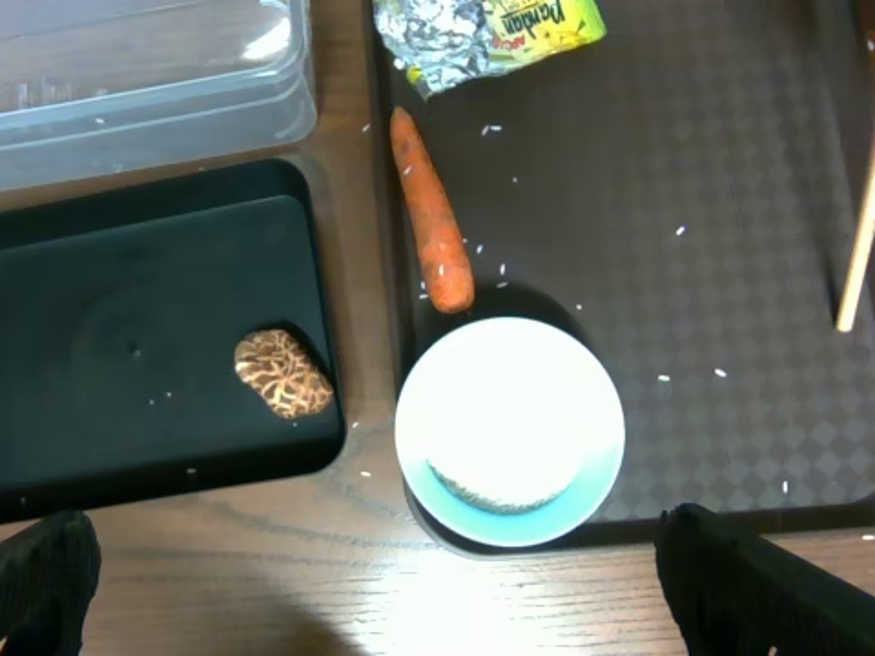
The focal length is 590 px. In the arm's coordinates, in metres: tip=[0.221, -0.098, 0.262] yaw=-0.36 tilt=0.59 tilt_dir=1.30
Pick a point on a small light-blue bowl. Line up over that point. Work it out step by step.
Small light-blue bowl: pixel (505, 354)
Spot straight below the gripper: (399, 445)
Error right in the picture ≈ 0.059 m
Error up in the picture ≈ 0.050 m
Picture right, in the arm's axes = (cos(yaw), sin(yaw)) = (cos(-0.36), sin(-0.36)) = (0.936, -0.352)
Picture up, in the arm's axes = (-sin(yaw), cos(yaw)) = (0.352, 0.936)
Move = error right * picture right + error up * picture up = 0.059 * (0.936, -0.352) + 0.050 * (0.352, 0.936) = (0.073, 0.026) m
Target = tip + move = (0.221, -0.098) + (0.073, 0.026) = (0.294, -0.072) m
Distance to move = sqrt(0.073^2 + 0.026^2) = 0.077 m
Already lined up (within 0.02 m)? 0.077 >= 0.02, so no
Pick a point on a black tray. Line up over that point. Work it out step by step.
Black tray: pixel (75, 307)
Spot straight below the gripper: (399, 445)
Error right in the picture ≈ -0.214 m
Error up in the picture ≈ 0.083 m
Picture right, in the arm's axes = (cos(yaw), sin(yaw)) = (cos(-0.36), sin(-0.36)) = (0.936, -0.352)
Picture up, in the arm's axes = (-sin(yaw), cos(yaw)) = (0.352, 0.936)
Move = error right * picture right + error up * picture up = -0.214 * (0.936, -0.352) + 0.083 * (0.352, 0.936) = (-0.171, 0.153) m
Target = tip + move = (0.221, -0.098) + (-0.171, 0.153) = (0.050, 0.055) m
Distance to move = sqrt((-0.171)^2 + 0.153^2) = 0.229 m
Already lined up (within 0.02 m)? 0.229 >= 0.02, so no
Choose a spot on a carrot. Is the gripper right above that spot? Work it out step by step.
Carrot: pixel (443, 261)
Spot straight below the gripper: (399, 445)
Error right in the picture ≈ 0.025 m
Error up in the picture ≈ 0.104 m
Picture right, in the arm's axes = (cos(yaw), sin(yaw)) = (cos(-0.36), sin(-0.36)) = (0.936, -0.352)
Picture up, in the arm's axes = (-sin(yaw), cos(yaw)) = (0.352, 0.936)
Move = error right * picture right + error up * picture up = 0.025 * (0.936, -0.352) + 0.104 * (0.352, 0.936) = (0.060, 0.089) m
Target = tip + move = (0.221, -0.098) + (0.060, 0.089) = (0.281, -0.009) m
Distance to move = sqrt(0.060^2 + 0.089^2) = 0.107 m
Lined up (within 0.02 m)? 0.107 >= 0.02, so no
